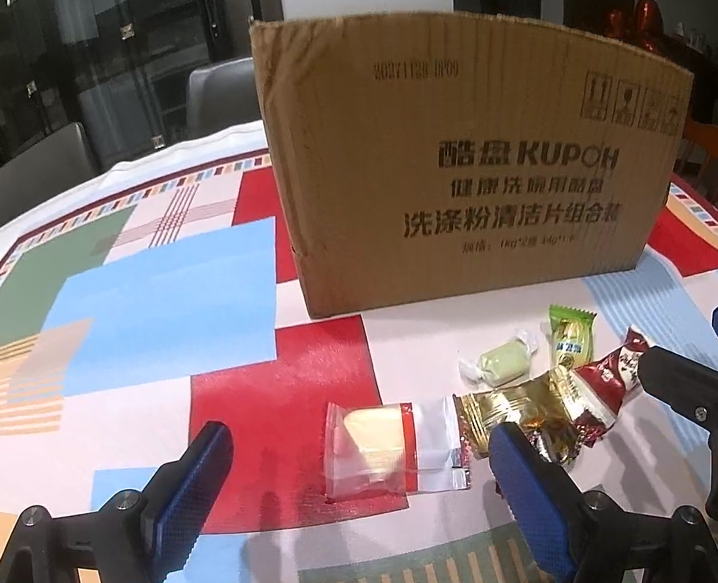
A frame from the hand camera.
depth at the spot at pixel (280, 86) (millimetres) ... 115
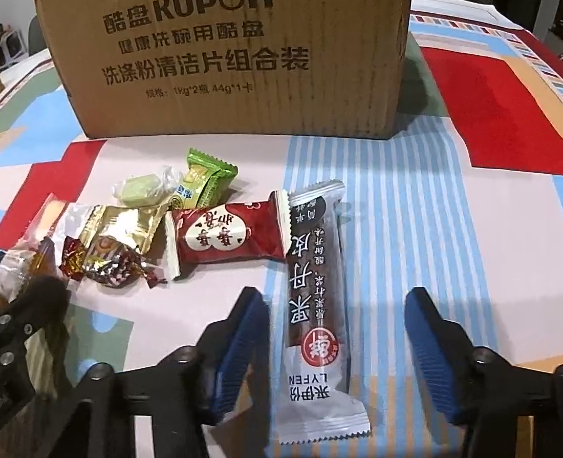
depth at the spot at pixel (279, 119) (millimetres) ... 171
